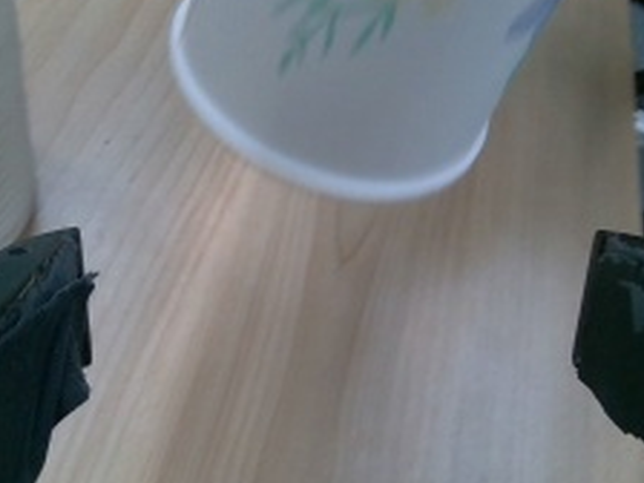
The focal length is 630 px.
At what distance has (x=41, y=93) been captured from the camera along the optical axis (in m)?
0.222

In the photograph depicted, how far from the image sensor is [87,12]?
0.247 m

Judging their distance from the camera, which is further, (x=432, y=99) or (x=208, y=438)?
(x=208, y=438)

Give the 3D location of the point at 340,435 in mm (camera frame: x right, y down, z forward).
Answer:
(6, 61, 196)

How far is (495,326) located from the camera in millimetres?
236

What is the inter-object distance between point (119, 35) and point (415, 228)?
0.141 m

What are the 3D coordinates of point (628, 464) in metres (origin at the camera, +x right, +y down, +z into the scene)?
(0.107, 0.078, 0.225)

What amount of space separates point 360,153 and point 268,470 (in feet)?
0.359

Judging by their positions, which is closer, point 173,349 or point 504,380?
point 173,349

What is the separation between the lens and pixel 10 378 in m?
0.071

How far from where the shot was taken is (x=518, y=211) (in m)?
0.268

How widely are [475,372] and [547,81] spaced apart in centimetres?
16.7

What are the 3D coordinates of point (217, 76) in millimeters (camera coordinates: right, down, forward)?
(-20, -31, 115)

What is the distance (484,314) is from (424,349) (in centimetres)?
3.1

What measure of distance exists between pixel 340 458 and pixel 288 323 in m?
0.046

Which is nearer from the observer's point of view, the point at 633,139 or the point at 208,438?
the point at 208,438

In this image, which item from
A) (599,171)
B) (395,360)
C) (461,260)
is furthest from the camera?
(599,171)

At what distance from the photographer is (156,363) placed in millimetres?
188

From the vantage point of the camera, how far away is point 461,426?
0.211m

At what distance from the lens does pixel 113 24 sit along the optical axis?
0.249 metres

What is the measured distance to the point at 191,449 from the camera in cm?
17.9

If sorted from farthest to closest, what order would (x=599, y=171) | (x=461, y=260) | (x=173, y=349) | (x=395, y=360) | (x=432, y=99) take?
(x=599, y=171)
(x=461, y=260)
(x=395, y=360)
(x=173, y=349)
(x=432, y=99)
